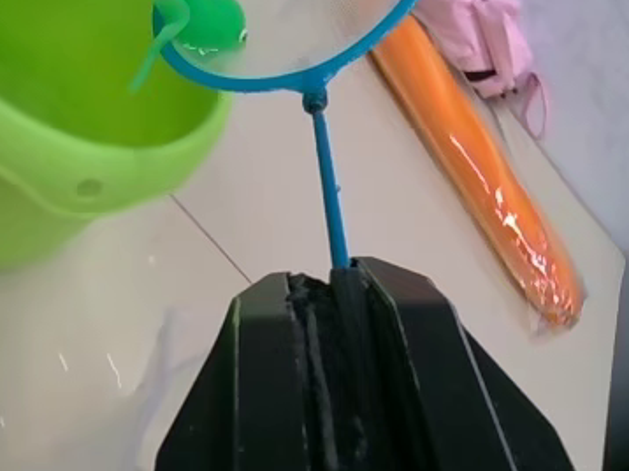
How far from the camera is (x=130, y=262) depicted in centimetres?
29.2

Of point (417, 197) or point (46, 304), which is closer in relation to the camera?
point (46, 304)

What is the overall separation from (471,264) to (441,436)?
17.70 inches

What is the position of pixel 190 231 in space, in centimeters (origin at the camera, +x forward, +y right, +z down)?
(32.5, -5.9, -0.2)

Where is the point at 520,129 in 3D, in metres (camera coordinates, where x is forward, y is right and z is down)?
(0.688, 0.201, -0.103)

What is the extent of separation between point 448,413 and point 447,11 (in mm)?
590

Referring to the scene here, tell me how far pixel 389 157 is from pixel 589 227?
0.329 m

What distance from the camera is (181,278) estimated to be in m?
0.307

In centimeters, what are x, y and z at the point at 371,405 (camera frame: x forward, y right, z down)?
(6.7, 0.6, 1.7)

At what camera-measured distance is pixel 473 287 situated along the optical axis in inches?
19.14

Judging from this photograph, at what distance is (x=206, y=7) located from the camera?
198mm

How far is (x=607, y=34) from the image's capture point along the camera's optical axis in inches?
26.25

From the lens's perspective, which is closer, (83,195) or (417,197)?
(83,195)

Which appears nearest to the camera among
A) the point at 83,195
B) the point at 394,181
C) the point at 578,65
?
the point at 83,195

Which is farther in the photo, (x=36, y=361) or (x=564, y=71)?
(x=564, y=71)

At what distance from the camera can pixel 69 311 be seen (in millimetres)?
257

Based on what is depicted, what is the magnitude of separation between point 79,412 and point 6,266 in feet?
0.194

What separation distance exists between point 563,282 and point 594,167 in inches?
8.74

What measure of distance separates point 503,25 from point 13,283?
1.669ft

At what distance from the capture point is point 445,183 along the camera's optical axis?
0.527 m

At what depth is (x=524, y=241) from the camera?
21.12 inches

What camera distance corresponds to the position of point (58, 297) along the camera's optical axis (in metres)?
0.256

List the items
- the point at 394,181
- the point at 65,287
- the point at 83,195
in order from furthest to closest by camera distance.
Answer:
the point at 394,181 → the point at 65,287 → the point at 83,195
